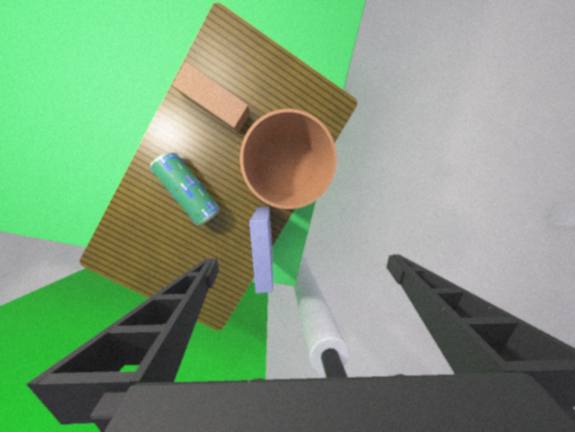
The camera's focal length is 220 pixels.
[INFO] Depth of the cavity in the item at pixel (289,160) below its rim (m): 0.10
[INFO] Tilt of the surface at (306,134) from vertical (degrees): 10
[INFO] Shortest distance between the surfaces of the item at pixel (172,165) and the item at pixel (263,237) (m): 0.07
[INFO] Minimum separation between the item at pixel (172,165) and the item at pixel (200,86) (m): 0.09
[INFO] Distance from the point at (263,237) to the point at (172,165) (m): 0.22
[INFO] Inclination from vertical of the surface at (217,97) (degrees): 90
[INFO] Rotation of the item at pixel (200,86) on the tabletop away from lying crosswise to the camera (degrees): 33
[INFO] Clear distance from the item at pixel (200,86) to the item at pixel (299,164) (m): 0.04
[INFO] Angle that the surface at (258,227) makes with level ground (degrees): 0
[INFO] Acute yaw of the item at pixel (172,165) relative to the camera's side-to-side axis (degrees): 54
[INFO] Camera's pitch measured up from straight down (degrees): 9
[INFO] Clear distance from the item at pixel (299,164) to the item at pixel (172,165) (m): 0.08
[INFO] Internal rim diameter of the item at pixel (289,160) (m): 0.14
